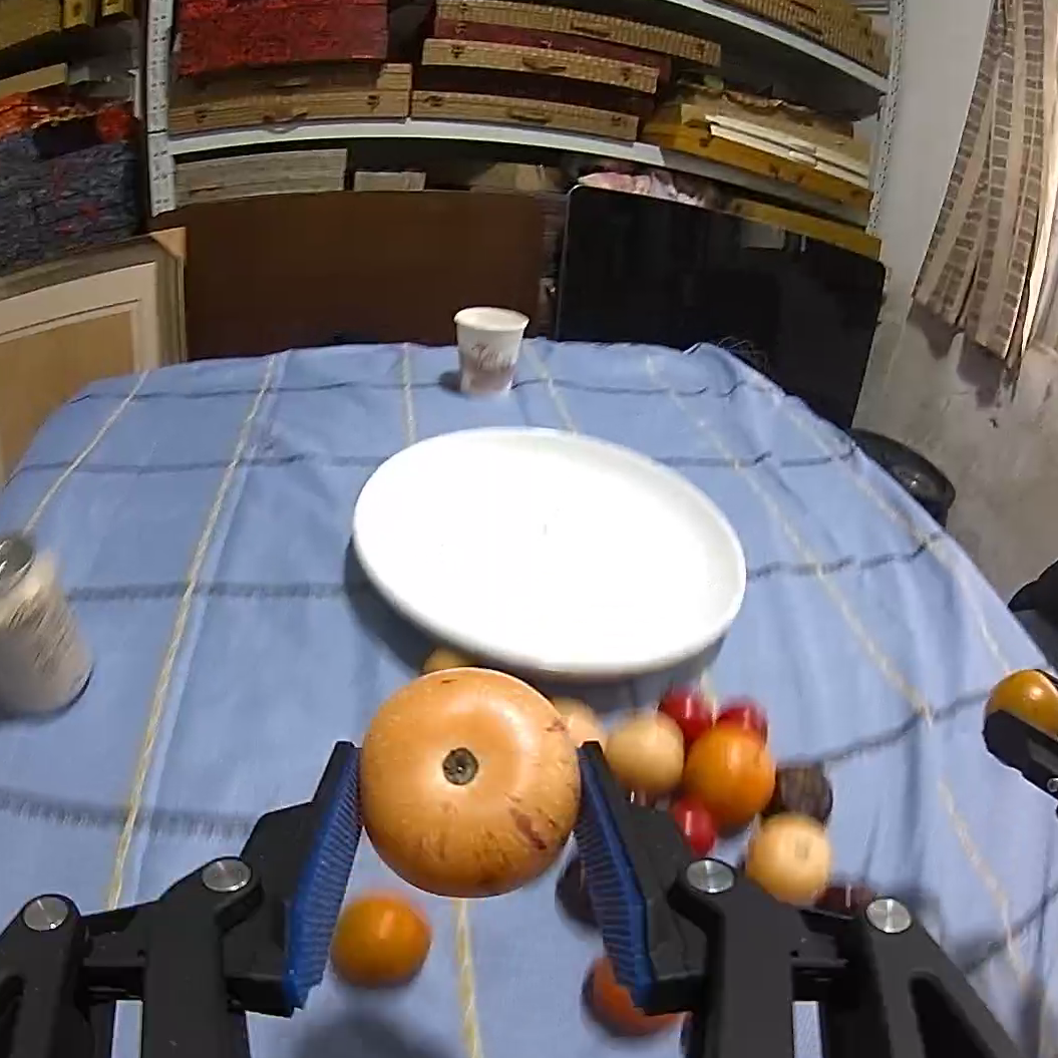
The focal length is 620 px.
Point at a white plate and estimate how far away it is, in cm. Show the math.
Pixel: (533, 547)
Opposite edges: (354, 512), (743, 590)
Span in the image = sqrt((743 - 354)^2 + (590 - 512)^2) = 397 px
True span ≈ 24.9 cm
Depth = focal length * true span / span in the image = 620 * 24.9 / 397 = 38.9 cm
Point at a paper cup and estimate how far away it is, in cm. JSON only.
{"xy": [487, 333], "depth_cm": 55.8}
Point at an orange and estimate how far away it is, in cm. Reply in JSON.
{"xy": [382, 936], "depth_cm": 20.0}
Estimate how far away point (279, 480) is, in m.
0.471
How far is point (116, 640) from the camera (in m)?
0.336
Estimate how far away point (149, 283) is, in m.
1.081
